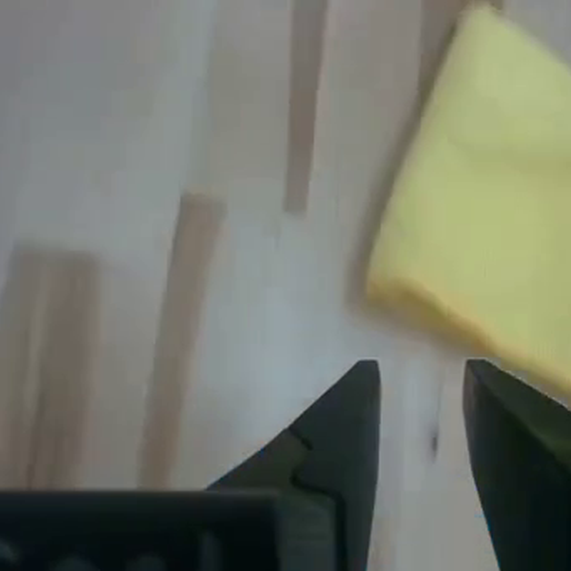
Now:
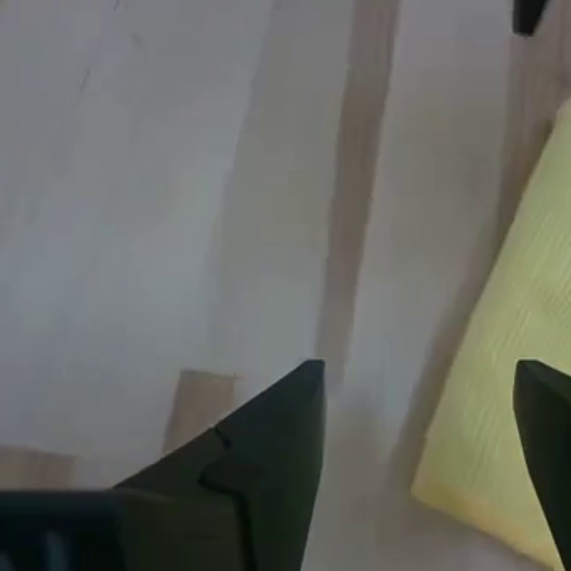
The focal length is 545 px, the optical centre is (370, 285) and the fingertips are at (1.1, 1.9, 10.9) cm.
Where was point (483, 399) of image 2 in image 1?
[416, 216]
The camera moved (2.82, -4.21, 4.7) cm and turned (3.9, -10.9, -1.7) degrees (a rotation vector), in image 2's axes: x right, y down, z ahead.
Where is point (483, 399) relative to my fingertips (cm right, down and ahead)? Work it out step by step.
Same point in image 1: (416, 216)
Lens distortion: small
With the camera's turn undone = (416, 216) rotated by (-3.9, 10.9, 1.7) degrees = (524, 255)
Parallax in y = 255 - 399 = -144 px
Pixels from centre = 255 - 285 = -30 px
Depth = (focal length × move down - pixels from centre × move ahead) / parallax = (545 × (-4.21) - (-30) × 4.7) / (-144) = (-2294.45 - (-141)) / (-144) = -2153.45 / (-144) = 15.0 cm
Right of the camera = (x - centre x) × depth / focal length = (483 - 370) × 15.0 / 545 = 3.1 cm
Down from the camera = (y - centre y) × depth / focal length = (399 - 285) × 15.0 / 545 = 3.1 cm
Offset = (right, down, depth) - fingertips = (3.1, 3.1, 15.0) - (1.1, 1.9, 10.9) = (2.0, 1.2, 4.1) cm
Would closing now pinch that exact spot? no
